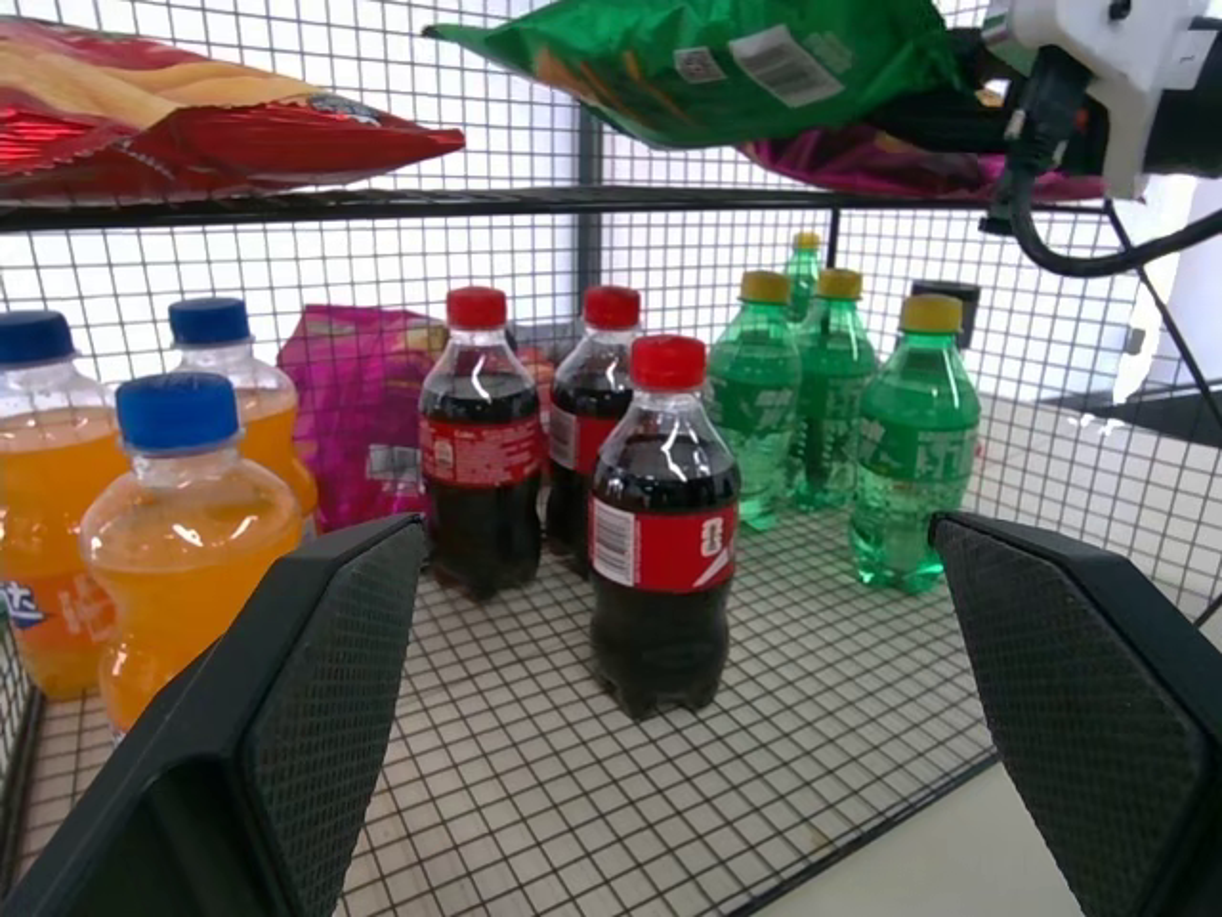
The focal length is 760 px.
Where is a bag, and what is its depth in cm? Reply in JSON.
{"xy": [680, 71], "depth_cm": 25.0}
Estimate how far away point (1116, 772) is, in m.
0.067
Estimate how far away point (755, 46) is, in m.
0.233
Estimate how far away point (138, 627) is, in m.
0.207
